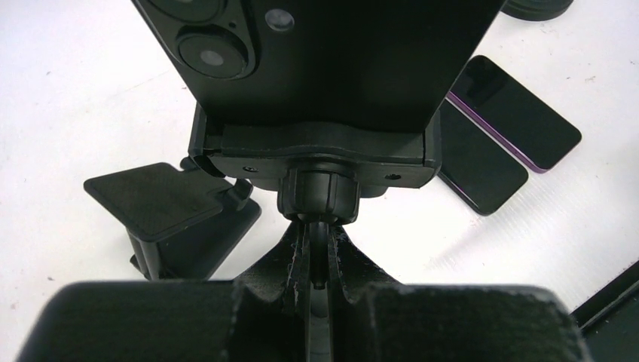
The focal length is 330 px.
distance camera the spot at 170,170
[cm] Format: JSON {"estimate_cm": 26.2}
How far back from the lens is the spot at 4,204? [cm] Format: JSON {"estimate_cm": 34.2}
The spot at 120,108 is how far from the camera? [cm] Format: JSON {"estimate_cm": 38.5}
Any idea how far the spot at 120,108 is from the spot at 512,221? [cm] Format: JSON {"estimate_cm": 44.6}
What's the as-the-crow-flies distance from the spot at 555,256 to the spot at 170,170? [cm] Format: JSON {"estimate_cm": 34.6}
